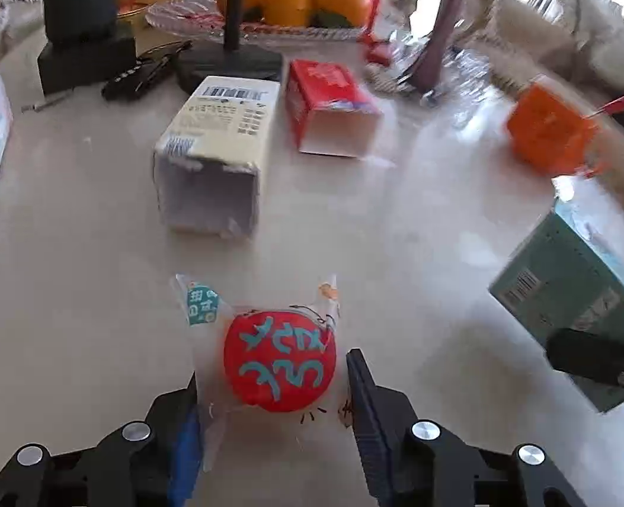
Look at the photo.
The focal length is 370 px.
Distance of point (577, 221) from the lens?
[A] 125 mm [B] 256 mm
A
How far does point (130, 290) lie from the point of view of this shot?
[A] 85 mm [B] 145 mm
B
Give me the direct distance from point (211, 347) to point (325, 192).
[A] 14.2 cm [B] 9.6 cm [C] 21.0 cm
A
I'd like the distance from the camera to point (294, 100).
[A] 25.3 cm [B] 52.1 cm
A
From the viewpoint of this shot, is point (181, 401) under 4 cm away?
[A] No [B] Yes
A
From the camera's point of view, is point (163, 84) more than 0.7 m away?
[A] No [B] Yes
A
